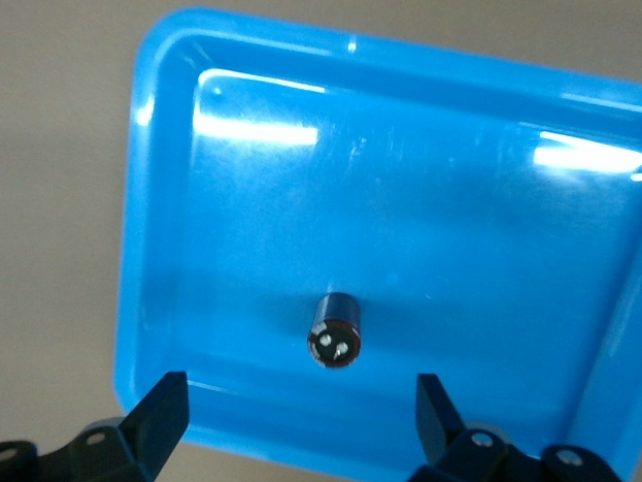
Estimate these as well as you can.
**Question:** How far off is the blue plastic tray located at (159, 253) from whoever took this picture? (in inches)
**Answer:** 10.0 in

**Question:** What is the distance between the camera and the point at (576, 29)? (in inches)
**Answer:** 8.8 in

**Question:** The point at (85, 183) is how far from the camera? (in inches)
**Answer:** 10.5 in

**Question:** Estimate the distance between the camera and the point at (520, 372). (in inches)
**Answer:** 10.4 in

